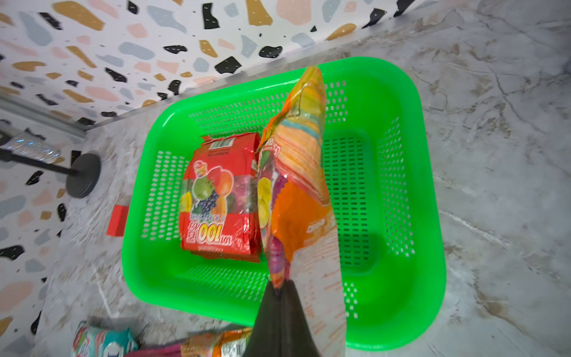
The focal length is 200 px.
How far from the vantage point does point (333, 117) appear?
0.941 feet

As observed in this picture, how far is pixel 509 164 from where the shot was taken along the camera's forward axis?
232 mm

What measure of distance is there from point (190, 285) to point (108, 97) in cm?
52.8

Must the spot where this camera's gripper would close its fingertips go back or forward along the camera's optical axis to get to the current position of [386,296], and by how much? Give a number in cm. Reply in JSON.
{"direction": "forward", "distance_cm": 9.6}

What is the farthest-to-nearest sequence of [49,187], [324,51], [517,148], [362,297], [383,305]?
[49,187] → [324,51] → [517,148] → [362,297] → [383,305]

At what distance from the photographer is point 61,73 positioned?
0.436 m

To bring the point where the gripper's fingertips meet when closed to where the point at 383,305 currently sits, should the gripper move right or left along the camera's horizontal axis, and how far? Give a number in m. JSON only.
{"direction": "right", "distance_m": 0.092}

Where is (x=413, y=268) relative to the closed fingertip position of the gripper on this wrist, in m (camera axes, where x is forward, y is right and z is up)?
(0.078, 0.114, -0.023)

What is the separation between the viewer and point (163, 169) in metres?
0.324

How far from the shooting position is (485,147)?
0.799 ft

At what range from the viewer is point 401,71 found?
8.12 inches

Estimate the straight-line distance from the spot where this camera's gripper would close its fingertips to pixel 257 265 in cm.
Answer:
20.6

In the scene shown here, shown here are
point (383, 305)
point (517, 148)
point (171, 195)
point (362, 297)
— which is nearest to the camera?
point (383, 305)

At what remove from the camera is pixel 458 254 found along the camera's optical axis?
22.8 cm

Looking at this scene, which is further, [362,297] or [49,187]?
[49,187]

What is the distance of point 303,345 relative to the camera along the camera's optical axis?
0.059 m

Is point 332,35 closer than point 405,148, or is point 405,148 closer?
point 405,148

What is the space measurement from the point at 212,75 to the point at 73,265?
529mm

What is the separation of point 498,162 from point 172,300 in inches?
16.17

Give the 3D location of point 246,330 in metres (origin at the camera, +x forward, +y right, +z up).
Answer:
(0.282, -0.050, -0.202)

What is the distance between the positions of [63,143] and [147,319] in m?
0.535

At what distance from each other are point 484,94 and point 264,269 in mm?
359

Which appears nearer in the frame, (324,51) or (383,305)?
(383,305)

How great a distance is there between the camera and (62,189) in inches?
21.67

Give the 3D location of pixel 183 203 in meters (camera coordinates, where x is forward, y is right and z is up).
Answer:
(0.313, -0.153, -0.038)

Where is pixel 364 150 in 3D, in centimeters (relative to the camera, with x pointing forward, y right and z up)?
(28.7, 11.9, 3.6)

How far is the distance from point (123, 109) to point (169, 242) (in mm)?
442
